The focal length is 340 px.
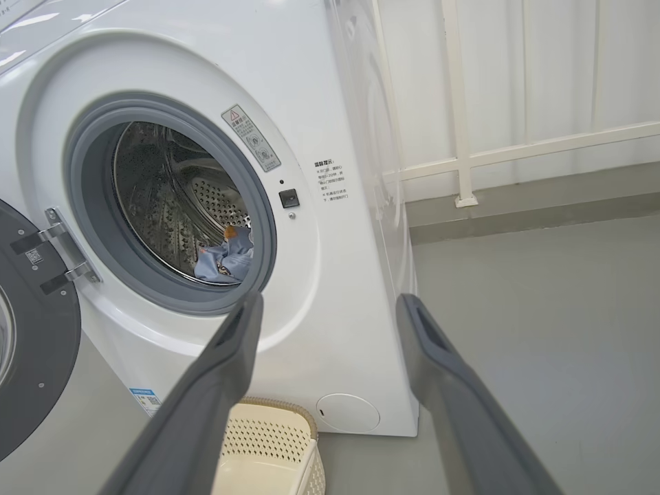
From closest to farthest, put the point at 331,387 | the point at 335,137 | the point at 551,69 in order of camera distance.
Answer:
the point at 335,137 < the point at 331,387 < the point at 551,69

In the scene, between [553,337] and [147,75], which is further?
[553,337]

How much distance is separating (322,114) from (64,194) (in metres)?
0.407

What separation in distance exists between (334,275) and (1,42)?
1.607 ft

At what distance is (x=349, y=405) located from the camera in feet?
1.720

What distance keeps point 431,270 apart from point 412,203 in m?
0.293

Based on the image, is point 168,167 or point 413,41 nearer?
point 168,167

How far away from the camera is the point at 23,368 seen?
0.458m

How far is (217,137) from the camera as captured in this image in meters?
0.378

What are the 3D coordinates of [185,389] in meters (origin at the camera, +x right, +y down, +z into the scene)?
(-0.029, 0.029, 0.066)

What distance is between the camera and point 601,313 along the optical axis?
68.9 centimetres

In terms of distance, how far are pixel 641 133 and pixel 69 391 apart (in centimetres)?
175.2

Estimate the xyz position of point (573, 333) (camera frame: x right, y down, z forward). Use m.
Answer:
(0.476, 0.169, 0.663)

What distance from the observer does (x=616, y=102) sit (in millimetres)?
923

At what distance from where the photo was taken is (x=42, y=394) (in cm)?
48.1

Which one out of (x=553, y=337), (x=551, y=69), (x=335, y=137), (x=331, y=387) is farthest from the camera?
(x=551, y=69)

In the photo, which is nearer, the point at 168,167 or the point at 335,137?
the point at 335,137

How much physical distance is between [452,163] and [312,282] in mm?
783

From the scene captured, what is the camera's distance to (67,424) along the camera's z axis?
786 mm

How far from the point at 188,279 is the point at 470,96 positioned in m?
0.911

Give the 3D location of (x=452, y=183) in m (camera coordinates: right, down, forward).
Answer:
(0.396, -0.206, 1.106)

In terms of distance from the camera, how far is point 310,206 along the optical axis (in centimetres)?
39.7

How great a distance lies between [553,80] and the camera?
3.027 feet
